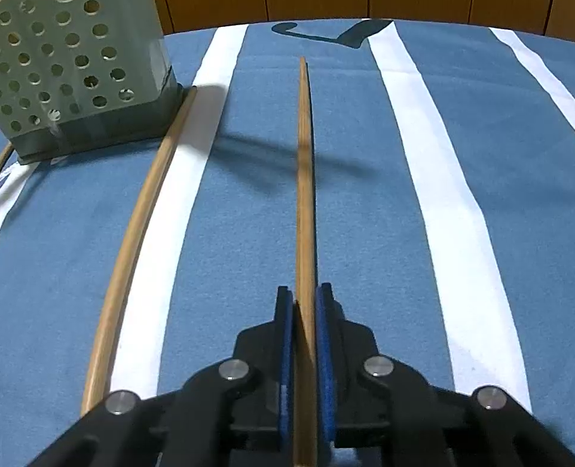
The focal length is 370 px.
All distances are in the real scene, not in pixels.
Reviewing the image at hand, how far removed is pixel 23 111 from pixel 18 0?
0.08 meters

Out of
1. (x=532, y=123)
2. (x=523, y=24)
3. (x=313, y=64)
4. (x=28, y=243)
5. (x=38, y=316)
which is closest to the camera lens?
(x=38, y=316)

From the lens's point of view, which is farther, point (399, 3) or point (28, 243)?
point (399, 3)

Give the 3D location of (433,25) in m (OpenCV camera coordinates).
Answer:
(0.133, -0.190, 0.279)

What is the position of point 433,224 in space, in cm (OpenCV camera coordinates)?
(6.3, -0.3, 15.1)

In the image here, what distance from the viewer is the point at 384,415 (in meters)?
0.07

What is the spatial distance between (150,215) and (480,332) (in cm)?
15.3

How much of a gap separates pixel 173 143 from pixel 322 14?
49.83 inches

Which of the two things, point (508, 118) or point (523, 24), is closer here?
point (508, 118)

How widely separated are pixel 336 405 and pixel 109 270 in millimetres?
124

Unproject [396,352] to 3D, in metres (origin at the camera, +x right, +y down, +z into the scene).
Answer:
(0.038, 0.042, 0.120)

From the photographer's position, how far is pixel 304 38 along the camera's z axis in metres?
0.27

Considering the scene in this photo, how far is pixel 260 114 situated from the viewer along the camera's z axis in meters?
0.21

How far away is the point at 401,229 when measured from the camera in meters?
0.15

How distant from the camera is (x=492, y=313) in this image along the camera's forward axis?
12.3 centimetres

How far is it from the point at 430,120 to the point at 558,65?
18.5 centimetres

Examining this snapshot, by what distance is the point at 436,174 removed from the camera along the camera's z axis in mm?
169

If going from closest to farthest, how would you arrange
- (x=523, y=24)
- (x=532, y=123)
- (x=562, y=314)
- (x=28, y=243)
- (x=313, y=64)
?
1. (x=562, y=314)
2. (x=28, y=243)
3. (x=532, y=123)
4. (x=313, y=64)
5. (x=523, y=24)

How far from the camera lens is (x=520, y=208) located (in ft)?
0.49

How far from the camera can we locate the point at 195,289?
0.14 m

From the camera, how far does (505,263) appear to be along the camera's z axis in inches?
5.33

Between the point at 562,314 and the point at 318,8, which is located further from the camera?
the point at 318,8
